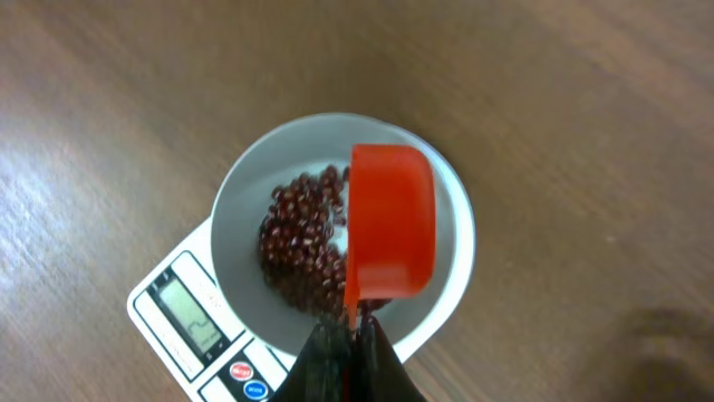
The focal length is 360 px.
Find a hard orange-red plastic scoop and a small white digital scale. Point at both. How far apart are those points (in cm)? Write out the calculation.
Hard orange-red plastic scoop: pixel (393, 208), depth ≈ 10.7 cm
Small white digital scale: pixel (227, 369), depth ≈ 22.9 cm
Gap in the image plane ≈ 14.0 cm
Depth gap = 22.9 − 10.7 = 12.2 cm
Straight-line distance = √(gap in the image plane² + depth gap²) = √(14.0² + 12.2²) = 18.6 cm
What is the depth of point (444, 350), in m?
0.242
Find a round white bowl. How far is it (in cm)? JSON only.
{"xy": [308, 144], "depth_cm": 20.3}
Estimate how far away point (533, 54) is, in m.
0.282
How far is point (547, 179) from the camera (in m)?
0.262
